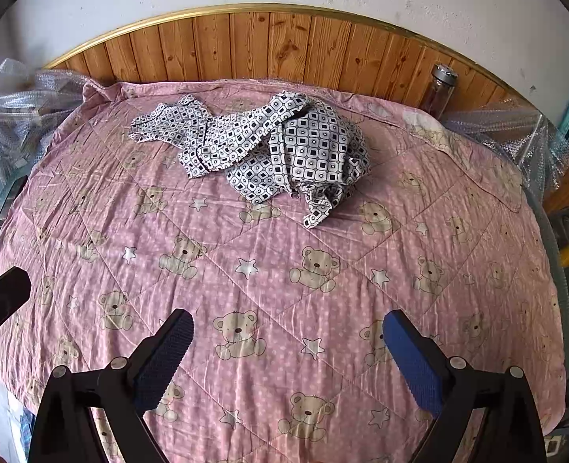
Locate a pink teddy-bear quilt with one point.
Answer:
(290, 290)

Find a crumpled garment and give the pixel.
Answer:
[266, 152]

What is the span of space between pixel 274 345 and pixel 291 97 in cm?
31.6

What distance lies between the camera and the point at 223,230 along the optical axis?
0.33 m

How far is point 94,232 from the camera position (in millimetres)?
307

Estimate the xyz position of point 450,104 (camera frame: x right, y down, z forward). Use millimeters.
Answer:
(455, -356, 488)

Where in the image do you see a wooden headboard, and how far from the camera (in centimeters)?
[274,45], 44.5 centimeters

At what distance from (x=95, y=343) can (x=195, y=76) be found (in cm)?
62.1

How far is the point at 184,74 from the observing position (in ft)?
1.64

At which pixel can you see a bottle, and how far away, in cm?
[440, 90], 42.2 cm

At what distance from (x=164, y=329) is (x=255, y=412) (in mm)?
202

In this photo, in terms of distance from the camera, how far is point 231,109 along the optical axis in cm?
47.5

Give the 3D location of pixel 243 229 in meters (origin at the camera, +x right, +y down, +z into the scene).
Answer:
(-0.056, -0.003, 0.328)

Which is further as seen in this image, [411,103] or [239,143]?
[411,103]

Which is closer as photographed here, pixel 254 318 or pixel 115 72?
pixel 254 318

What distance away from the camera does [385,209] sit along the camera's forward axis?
1.182 ft

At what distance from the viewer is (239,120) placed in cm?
37.4

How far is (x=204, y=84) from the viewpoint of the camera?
485mm

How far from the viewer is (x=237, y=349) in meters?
0.25

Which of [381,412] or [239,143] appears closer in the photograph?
[381,412]

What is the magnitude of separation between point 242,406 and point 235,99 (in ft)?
1.89
